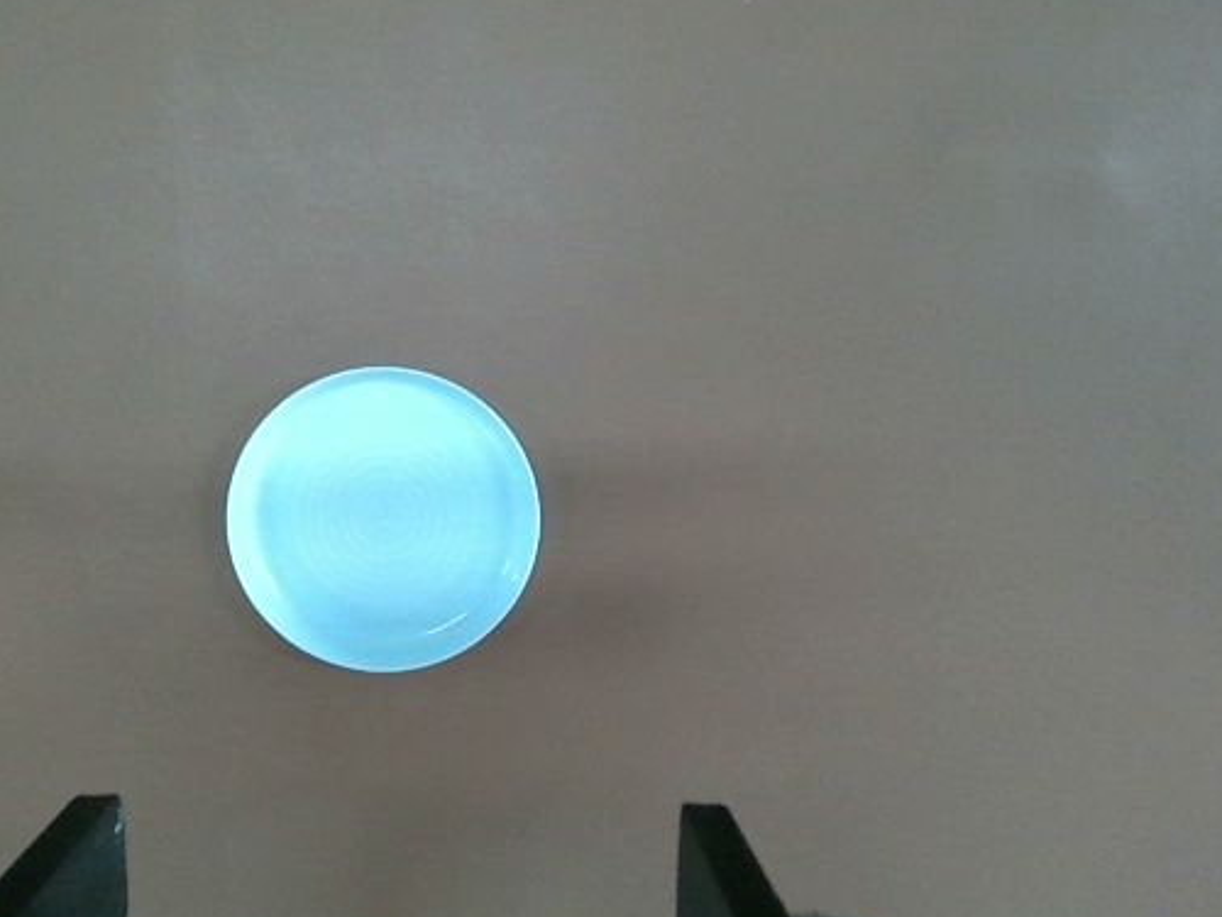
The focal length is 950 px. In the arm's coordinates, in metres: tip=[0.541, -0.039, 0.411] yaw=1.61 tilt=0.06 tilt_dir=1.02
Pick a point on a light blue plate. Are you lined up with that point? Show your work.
Light blue plate: pixel (382, 495)
Spot straight below the gripper: (414, 478)
Error right in the picture ≈ -0.019 m
Error up in the picture ≈ -0.009 m
Picture right, in the arm's axes = (cos(yaw), sin(yaw)) = (cos(1.61), sin(1.61)) = (-0.039, 0.999)
Picture up, in the arm's axes = (-sin(yaw), cos(yaw)) = (-0.999, -0.039)
Move = error right × picture right + error up × picture up = -0.019 × (-0.039, 0.999) + (-0.009) × (-0.999, -0.039) = (0.010, -0.019) m
New position = tip + move = (0.541, -0.039) + (0.010, -0.019) = (0.551, -0.058) m
Length of the move = √(0.010² + (-0.019)²) = 0.021 m
Lined up (within 0.02 m)? 0.021 ≥ 0.02, so no
